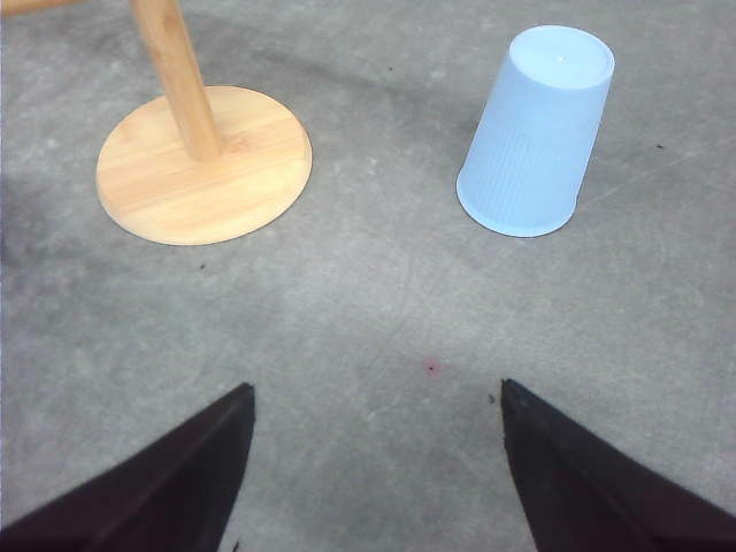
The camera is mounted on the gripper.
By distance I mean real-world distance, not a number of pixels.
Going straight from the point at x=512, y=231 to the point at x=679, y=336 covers 12 cm.
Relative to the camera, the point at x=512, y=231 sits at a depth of 35 cm.
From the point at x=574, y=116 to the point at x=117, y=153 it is 30 cm.
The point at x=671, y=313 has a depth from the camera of 32 cm.
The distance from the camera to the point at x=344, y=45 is 47 cm.
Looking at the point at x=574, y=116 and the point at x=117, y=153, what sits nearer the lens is the point at x=574, y=116.
